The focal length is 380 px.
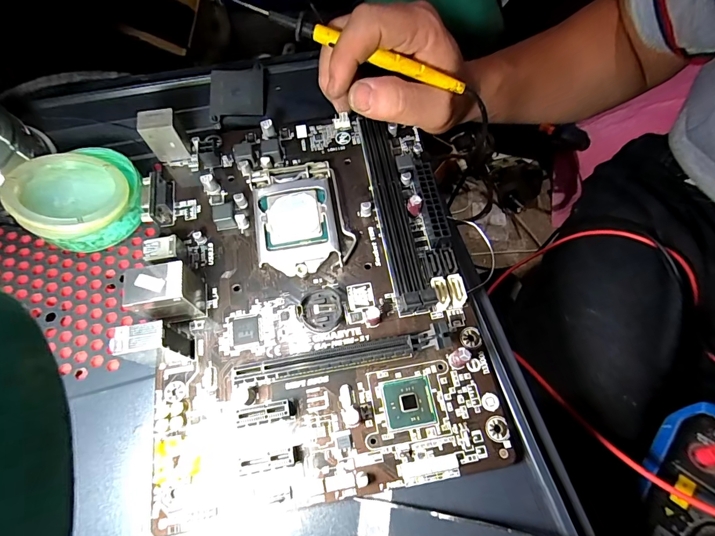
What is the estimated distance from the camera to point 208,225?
231 millimetres

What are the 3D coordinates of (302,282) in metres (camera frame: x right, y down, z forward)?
(-0.031, 0.009, 0.216)

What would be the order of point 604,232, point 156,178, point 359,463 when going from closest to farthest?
point 359,463 → point 156,178 → point 604,232

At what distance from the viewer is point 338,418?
0.18 metres

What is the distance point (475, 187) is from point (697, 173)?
45.7 centimetres

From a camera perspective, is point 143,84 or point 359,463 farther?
point 143,84

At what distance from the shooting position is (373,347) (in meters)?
0.19

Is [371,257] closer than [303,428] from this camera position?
No

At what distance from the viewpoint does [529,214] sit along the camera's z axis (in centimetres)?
73.8

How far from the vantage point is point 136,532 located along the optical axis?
165 mm

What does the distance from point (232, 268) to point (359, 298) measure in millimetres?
76

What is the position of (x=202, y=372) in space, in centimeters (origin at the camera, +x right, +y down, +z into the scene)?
(-8.0, 5.4, 19.4)

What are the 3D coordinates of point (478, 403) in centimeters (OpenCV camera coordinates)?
(6.0, 6.7, 18.4)

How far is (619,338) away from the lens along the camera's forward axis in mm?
257

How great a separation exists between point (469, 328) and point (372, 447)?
0.08 meters

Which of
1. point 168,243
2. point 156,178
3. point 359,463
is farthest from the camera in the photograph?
point 156,178

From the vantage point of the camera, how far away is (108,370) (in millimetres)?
197

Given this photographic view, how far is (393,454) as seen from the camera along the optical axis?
176 mm

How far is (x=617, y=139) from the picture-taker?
0.64m

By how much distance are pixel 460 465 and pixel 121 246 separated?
0.728 ft

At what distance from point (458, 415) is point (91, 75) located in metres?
0.32

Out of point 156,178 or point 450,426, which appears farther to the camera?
point 156,178

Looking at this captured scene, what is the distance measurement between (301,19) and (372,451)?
0.793 feet
